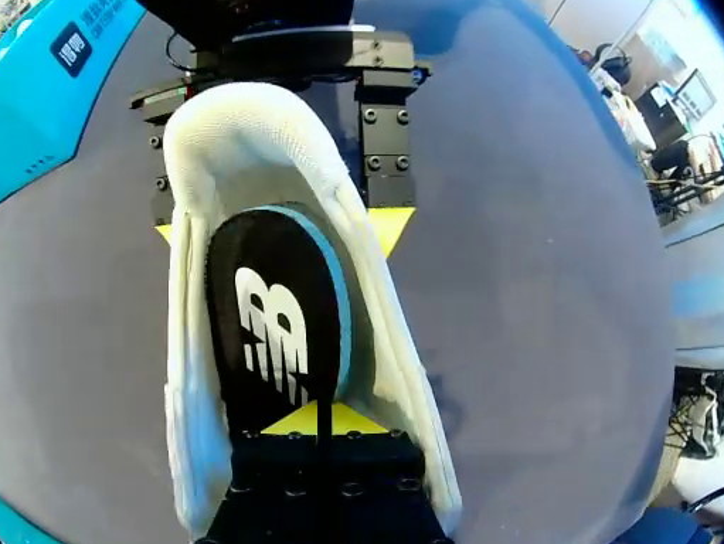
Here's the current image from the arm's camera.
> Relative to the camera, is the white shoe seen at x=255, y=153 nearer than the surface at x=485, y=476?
yes
